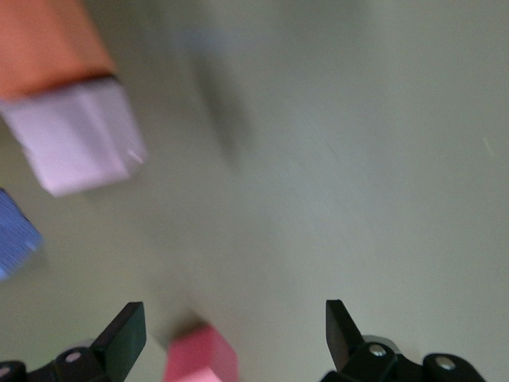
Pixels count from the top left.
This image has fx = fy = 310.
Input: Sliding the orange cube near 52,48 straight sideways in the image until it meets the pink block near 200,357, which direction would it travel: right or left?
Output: right
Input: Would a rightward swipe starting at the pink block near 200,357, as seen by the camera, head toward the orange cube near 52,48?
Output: no
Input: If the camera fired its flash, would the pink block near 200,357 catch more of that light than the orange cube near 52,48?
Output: no
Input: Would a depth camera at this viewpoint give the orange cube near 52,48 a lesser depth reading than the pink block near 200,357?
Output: yes
